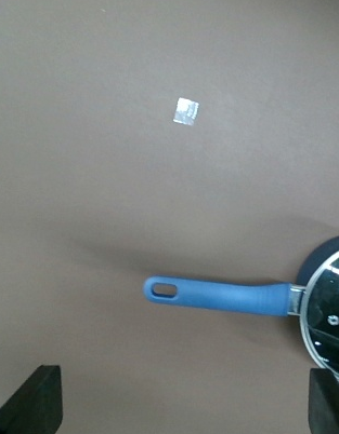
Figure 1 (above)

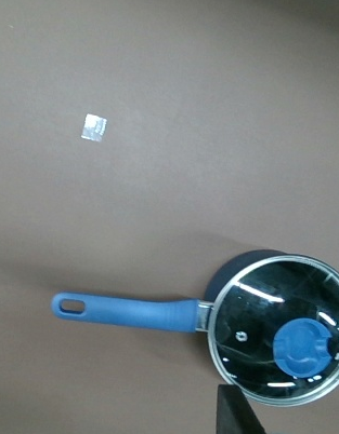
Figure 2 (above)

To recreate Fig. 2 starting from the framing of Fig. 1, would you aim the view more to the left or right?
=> right
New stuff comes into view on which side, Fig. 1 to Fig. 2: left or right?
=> right
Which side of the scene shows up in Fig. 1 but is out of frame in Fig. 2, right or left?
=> left
